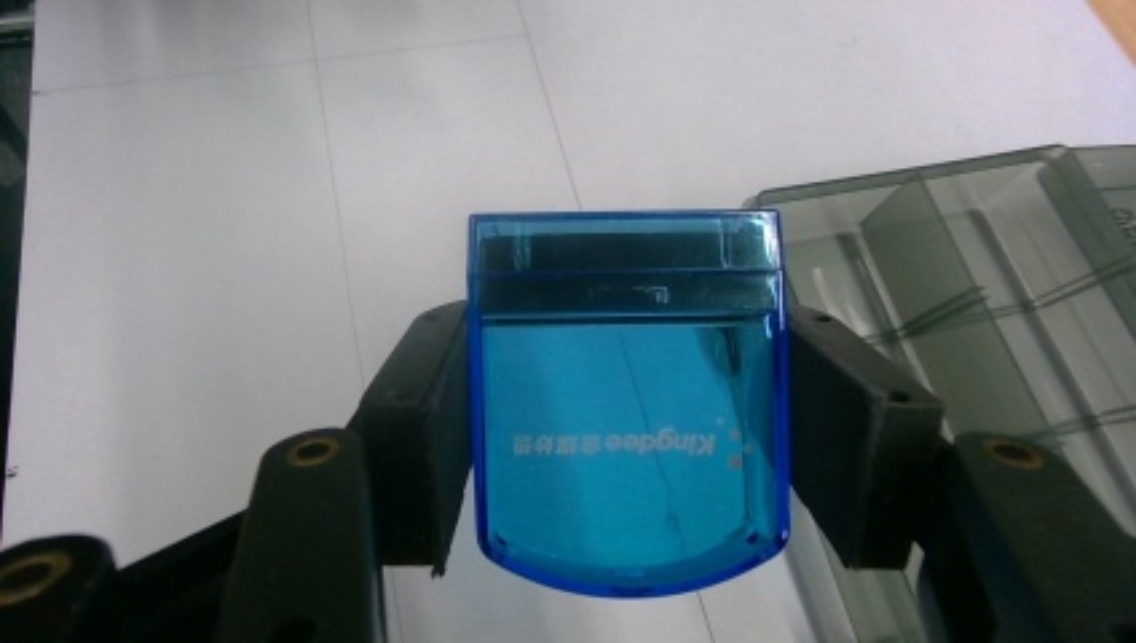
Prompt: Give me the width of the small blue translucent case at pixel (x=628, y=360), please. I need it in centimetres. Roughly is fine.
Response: 4

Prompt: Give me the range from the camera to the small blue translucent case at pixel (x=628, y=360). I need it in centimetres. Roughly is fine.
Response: 8

